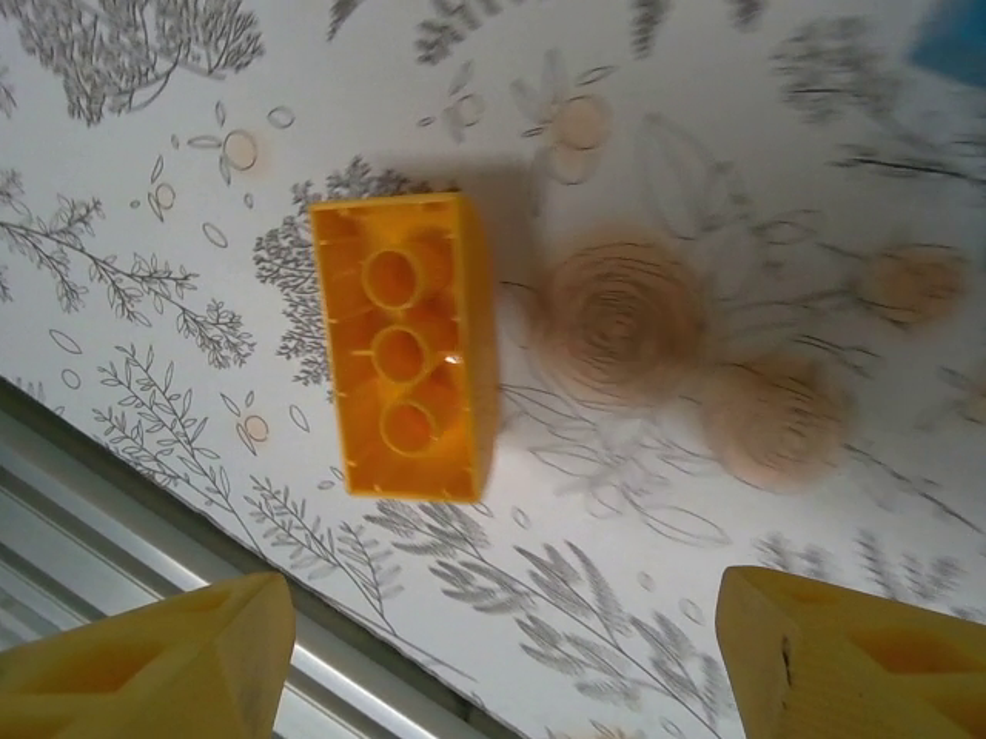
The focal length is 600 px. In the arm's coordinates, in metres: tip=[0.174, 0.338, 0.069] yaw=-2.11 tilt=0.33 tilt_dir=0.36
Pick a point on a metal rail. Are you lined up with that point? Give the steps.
Metal rail: pixel (93, 524)
Spot straight below the gripper: (561, 464)
Gap right in the picture ≈ -0.151 m
Gap up in the picture ≈ -0.034 m
Picture right, in the arm's axes = (cos(yaw), sin(yaw)) = (cos(-2.11), sin(-2.11)) = (-0.513, -0.858)
Picture up, in the arm's axes = (-sin(yaw), cos(yaw)) = (0.858, -0.513)
Move = gap right × picture right + gap up × picture up = -0.151 × (-0.513, -0.858) + (-0.034) × (0.858, -0.513) = (0.048, 0.147) m
Target = tip + move = (0.174, 0.338) + (0.048, 0.147) = (0.222, 0.485) m
Distance to move = √(0.048² + 0.147²) = 0.155 m
Lined up (within 0.02 m)? 0.155 ≥ 0.02, so no
